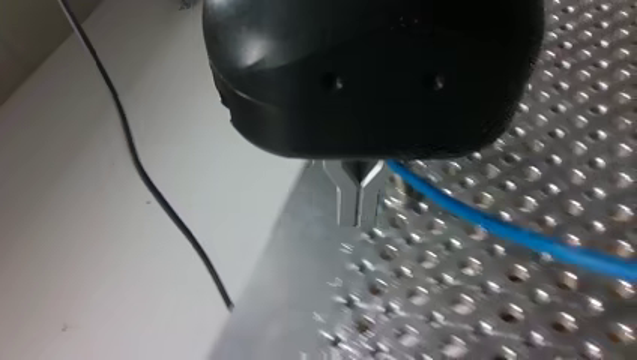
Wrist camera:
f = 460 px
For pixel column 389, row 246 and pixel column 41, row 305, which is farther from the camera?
Pixel column 41, row 305
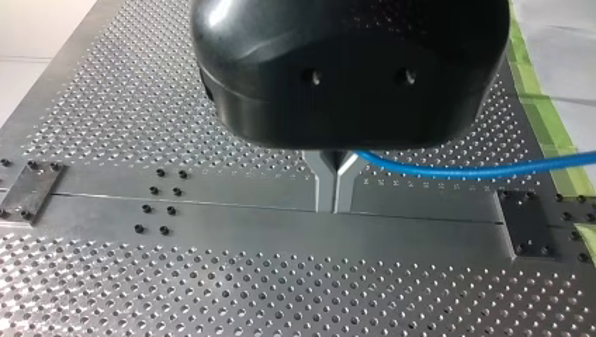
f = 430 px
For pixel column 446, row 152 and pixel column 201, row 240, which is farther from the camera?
Pixel column 446, row 152
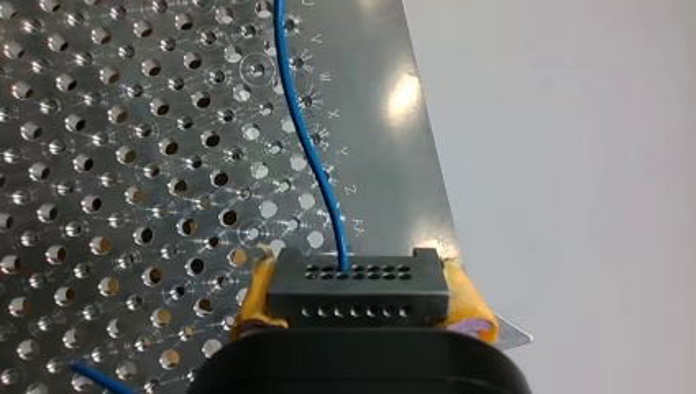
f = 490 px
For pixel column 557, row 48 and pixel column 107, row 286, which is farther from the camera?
Pixel column 557, row 48
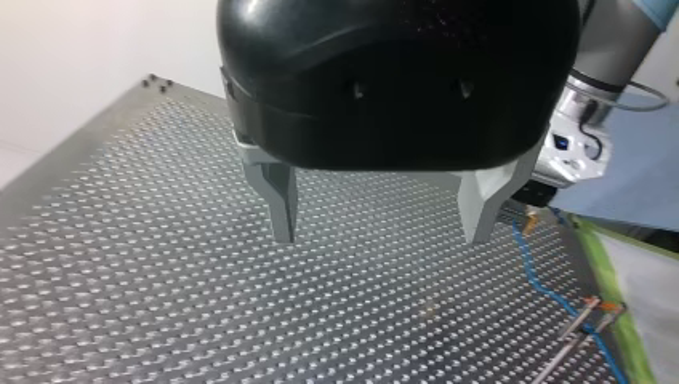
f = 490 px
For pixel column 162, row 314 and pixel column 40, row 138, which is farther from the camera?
Pixel column 40, row 138
